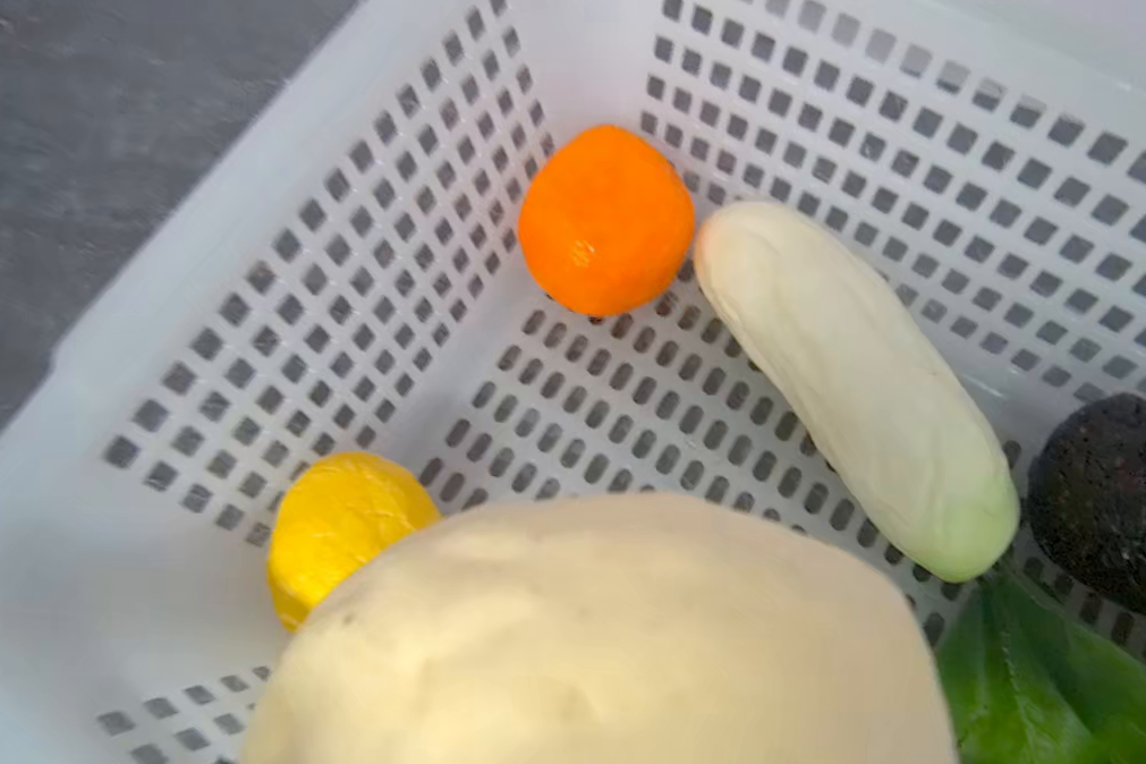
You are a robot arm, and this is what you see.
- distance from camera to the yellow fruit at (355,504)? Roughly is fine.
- 8 inches
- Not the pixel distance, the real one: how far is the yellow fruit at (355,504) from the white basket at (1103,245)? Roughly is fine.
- 9 inches
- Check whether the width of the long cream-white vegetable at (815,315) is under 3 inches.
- yes
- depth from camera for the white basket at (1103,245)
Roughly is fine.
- 8 inches
